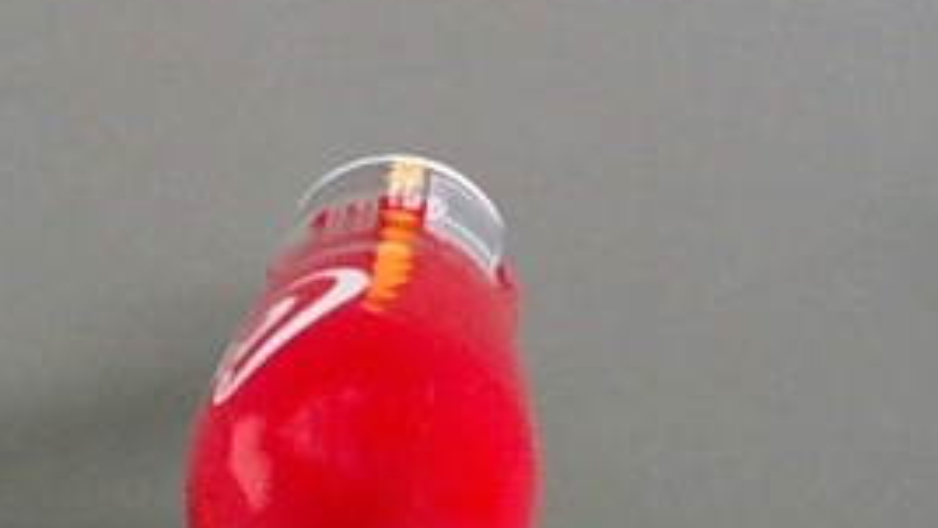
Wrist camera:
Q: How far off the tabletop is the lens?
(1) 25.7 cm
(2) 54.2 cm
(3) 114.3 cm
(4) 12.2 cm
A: (2) 54.2 cm
